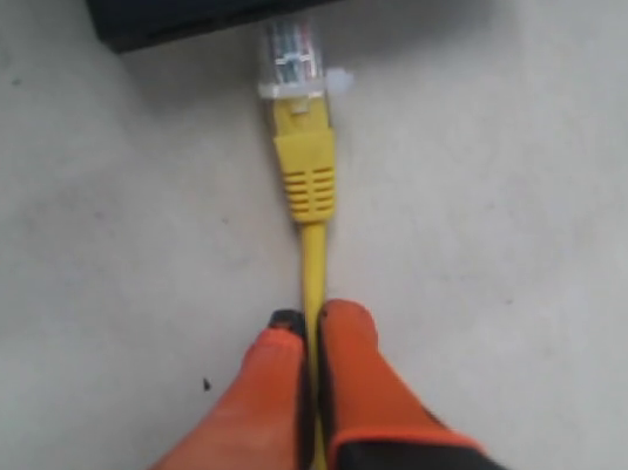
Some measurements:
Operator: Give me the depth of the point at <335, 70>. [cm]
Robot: It's roughly 12.1 centimeters from the lens.
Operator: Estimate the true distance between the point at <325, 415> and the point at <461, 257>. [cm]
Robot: approx 5.6 centimeters
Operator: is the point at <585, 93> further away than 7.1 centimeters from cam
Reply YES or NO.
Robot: YES
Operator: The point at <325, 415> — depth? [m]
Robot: Roughly 0.101 meters.
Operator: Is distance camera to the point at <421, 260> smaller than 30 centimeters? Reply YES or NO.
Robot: YES
